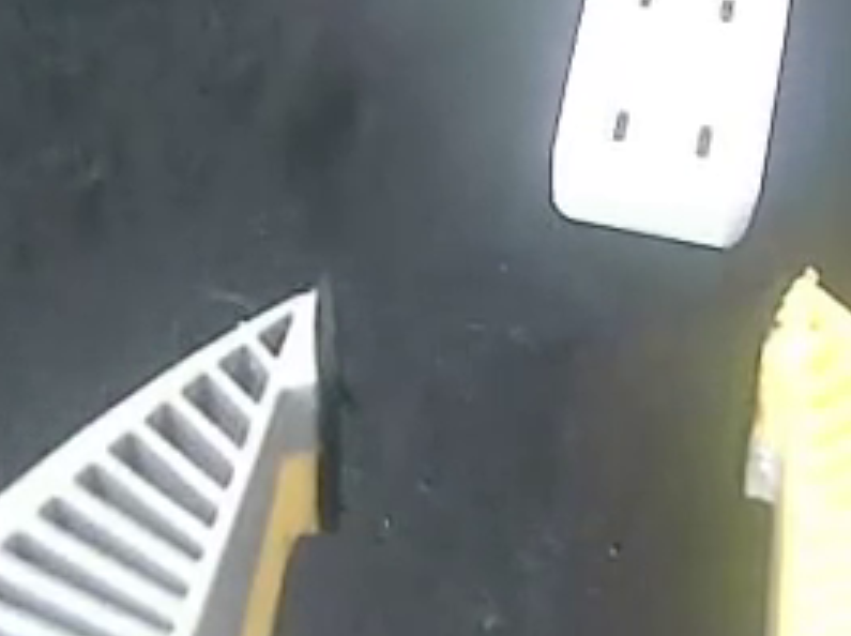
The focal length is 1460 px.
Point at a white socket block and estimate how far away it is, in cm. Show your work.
Position in the image: (663, 136)
Opposite edges: (574, 37), (780, 76)
Size in the image = √((780 - 574)² + (76 - 37)²) = 210 px
True size ≈ 3.0 cm
Distance from the camera = focal length · true size / size in the image = 1460 · 3.0 / 210 = 20.9 cm
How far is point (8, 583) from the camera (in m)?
0.093
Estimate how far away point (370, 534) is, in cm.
21.1
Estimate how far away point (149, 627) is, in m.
0.091
